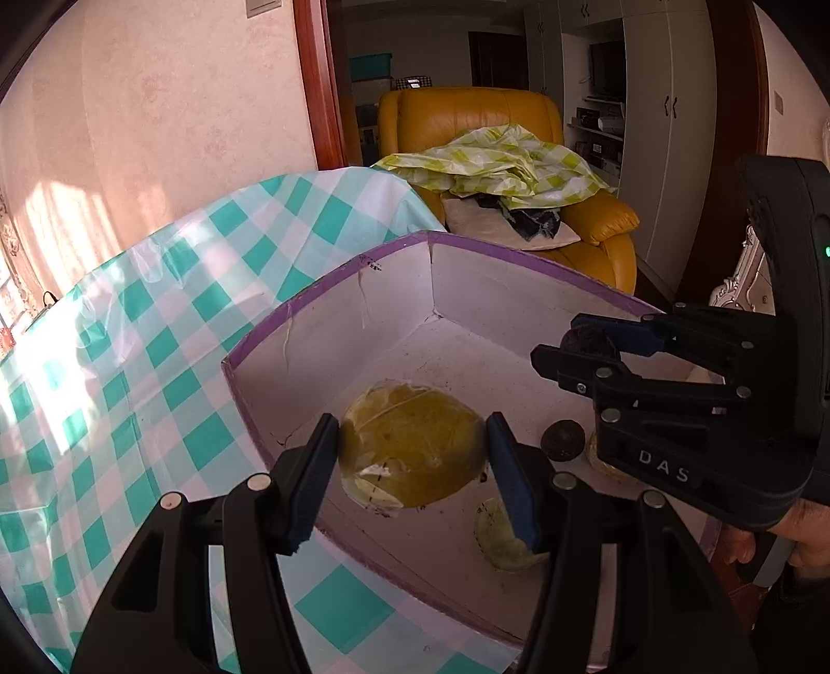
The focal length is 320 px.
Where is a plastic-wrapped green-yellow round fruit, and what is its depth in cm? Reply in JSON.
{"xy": [410, 443], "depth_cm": 10.0}
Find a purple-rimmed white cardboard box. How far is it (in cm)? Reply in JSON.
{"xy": [447, 312], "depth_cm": 37.8}
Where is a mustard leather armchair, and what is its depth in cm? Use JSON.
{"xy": [416, 120], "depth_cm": 110.4}
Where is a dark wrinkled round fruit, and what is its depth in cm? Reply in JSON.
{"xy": [563, 440], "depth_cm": 23.3}
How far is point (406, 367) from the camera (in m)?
0.337
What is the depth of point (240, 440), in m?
0.283
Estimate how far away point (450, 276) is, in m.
0.342
